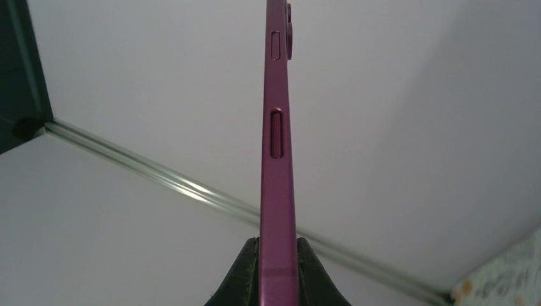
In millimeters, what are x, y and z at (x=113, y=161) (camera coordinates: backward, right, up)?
(-600, -347, -21)

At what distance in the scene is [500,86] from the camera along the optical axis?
0.35 metres

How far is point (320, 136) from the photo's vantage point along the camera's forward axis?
45.4 centimetres

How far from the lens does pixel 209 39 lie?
16.40 inches

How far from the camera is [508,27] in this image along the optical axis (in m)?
0.31

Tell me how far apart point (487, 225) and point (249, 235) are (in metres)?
0.42

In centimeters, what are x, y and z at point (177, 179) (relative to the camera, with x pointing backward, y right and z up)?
(-59.1, -20.1, -5.8)

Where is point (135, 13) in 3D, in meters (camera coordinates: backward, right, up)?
(-0.427, -0.212, 0.216)

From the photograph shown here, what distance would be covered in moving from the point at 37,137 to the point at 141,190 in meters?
0.27

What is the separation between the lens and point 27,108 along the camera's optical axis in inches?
66.65

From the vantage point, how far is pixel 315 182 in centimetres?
51.0

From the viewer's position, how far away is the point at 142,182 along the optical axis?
0.58 m

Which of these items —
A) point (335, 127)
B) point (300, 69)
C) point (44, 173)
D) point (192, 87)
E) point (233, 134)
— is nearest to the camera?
point (300, 69)

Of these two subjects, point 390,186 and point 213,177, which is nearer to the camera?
point 390,186

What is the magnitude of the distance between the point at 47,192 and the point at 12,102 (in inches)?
66.12

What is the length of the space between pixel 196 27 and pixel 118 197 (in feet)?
1.18

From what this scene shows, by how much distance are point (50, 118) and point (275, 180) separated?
0.74 metres

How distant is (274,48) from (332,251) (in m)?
0.55

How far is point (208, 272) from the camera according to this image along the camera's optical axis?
1.572 ft

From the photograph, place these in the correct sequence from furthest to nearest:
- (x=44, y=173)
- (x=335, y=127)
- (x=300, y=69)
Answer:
1. (x=44, y=173)
2. (x=335, y=127)
3. (x=300, y=69)

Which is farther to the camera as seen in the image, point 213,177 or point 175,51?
point 213,177

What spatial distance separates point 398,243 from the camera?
1.759 ft

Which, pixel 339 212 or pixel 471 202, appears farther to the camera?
pixel 339 212
